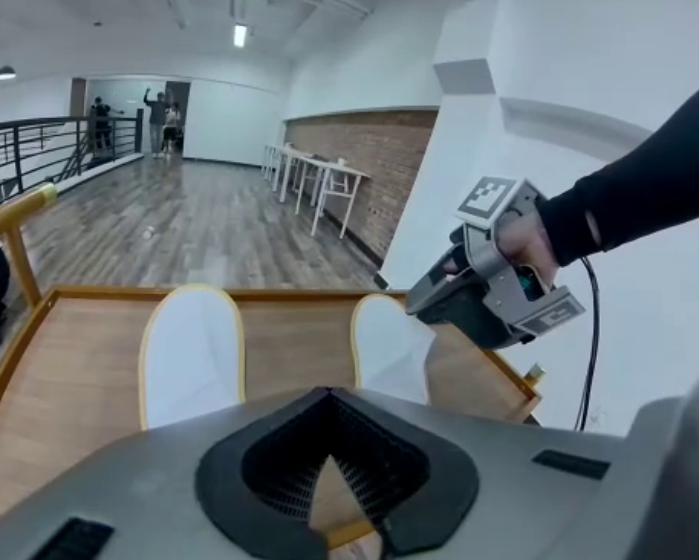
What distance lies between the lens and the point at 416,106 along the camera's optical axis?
5.142 ft

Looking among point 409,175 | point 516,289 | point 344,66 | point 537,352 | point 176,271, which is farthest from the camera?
point 344,66

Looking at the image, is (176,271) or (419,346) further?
(176,271)

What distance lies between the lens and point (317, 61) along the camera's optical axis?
10.138 feet

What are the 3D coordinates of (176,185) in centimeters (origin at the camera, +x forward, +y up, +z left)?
(263.3, 135.4, 243.0)

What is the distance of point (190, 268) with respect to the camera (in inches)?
51.98

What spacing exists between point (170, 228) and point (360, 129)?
2.265 metres

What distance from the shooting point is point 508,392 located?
0.939 ft

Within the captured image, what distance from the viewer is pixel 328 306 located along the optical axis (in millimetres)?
353

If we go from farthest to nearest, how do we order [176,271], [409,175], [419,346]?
[409,175], [176,271], [419,346]

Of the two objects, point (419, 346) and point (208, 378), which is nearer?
point (208, 378)

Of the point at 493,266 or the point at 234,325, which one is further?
the point at 234,325

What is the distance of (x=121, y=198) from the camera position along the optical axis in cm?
188.8

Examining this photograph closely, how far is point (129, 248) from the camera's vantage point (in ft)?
4.114

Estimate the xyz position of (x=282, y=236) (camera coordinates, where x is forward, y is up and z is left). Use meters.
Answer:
(2.173, 0.428, 0.652)

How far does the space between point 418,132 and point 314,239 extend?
4.579ft

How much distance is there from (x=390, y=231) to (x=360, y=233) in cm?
47.6

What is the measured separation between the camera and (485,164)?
1.168 metres

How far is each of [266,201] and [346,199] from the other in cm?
119.4

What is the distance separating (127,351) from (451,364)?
0.405m

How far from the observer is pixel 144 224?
1.588 metres

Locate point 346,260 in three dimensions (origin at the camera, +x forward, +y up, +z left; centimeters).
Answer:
(211.9, 17.6, 2.6)

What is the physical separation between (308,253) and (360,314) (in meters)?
1.748
